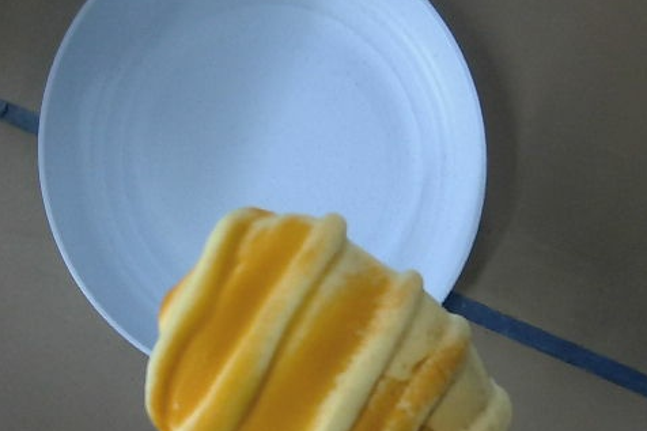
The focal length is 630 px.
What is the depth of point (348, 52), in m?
0.281
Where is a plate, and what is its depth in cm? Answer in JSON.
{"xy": [210, 93], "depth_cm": 29.3}
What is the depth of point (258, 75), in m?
0.289
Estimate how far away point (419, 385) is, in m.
0.146
